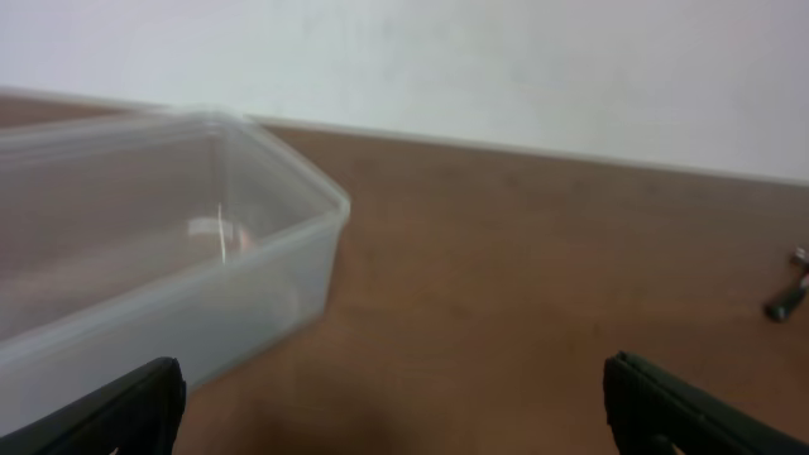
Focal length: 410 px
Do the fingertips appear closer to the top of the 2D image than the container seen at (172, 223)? no
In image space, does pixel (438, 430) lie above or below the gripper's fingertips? below
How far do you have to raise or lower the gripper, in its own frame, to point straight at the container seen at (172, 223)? down: 0.082 m
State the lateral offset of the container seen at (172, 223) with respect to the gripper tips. left: 0.207 m
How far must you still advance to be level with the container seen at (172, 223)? 0.255 m
